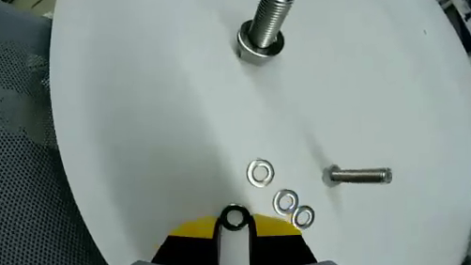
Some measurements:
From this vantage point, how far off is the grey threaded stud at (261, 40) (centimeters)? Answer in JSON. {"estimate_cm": 13.0}
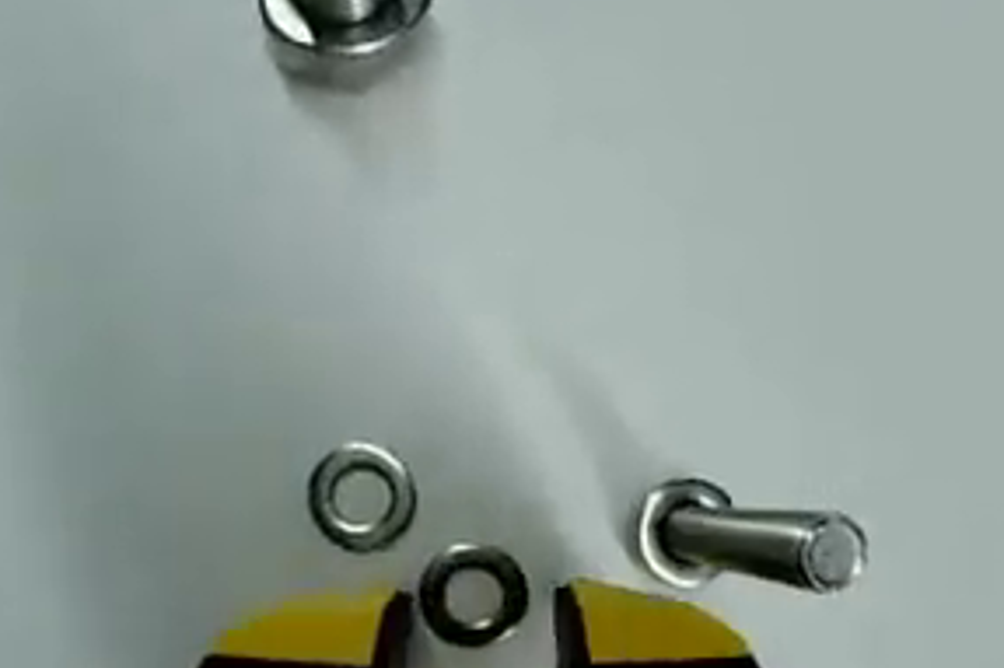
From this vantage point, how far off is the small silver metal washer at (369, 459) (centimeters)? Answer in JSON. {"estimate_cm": 13.0}
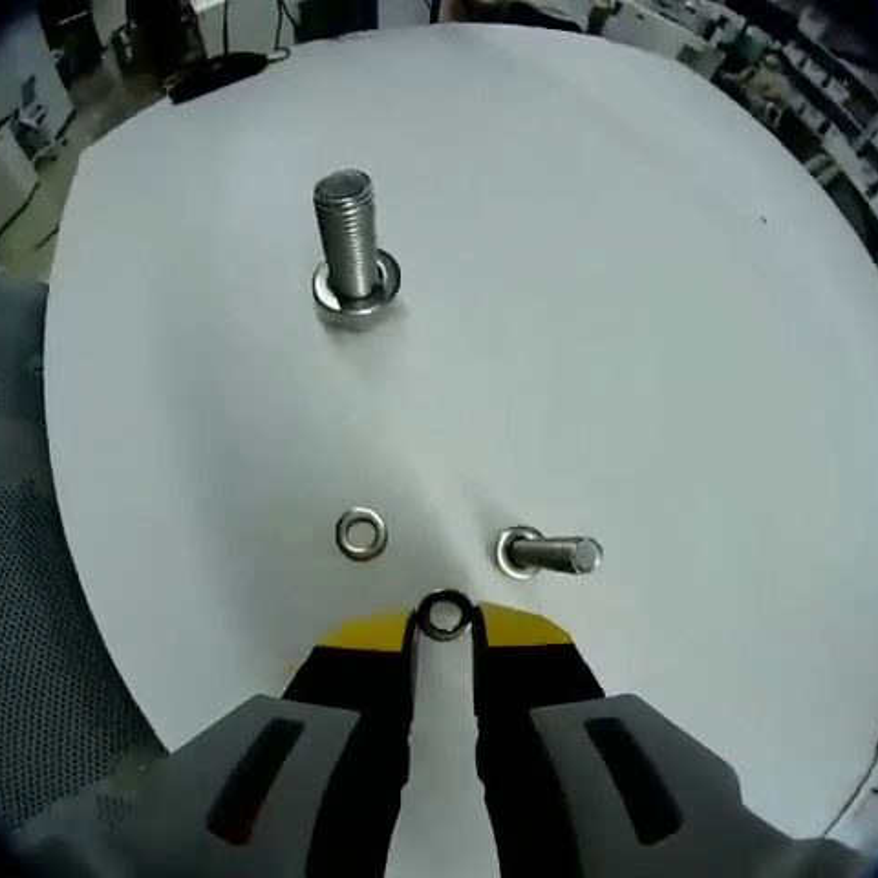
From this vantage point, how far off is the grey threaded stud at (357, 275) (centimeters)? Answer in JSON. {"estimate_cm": 13.3}
